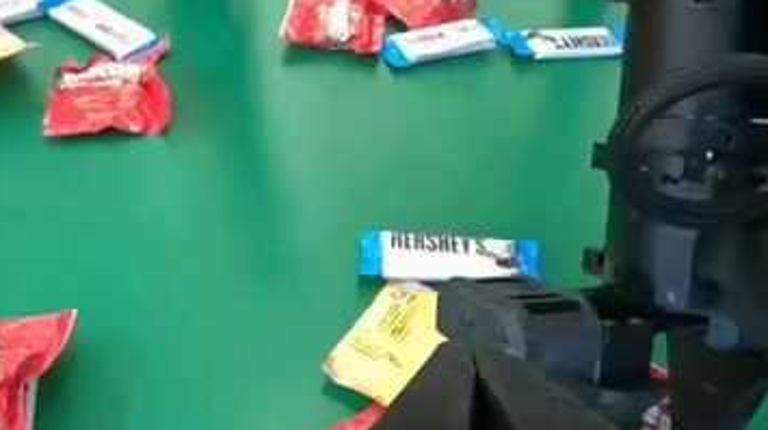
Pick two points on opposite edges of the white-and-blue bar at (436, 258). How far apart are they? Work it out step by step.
Real size ~ 9.6 cm
Edge pixels: (360, 254), (540, 264)
Size in the image = sqrt((540 - 360)**2 + (264 - 254)**2) = 180 px
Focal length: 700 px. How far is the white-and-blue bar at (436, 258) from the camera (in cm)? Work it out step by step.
Distance = focal length * real size / size in the image = 700 * 9.6 / 180 = 37.3 cm
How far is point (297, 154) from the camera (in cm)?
41.8
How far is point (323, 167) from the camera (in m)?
0.41
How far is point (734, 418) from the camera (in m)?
0.27
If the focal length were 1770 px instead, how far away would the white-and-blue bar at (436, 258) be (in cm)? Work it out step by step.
Distance = focal length * real size / size in the image = 1770 * 9.6 / 180 = 94.4 cm
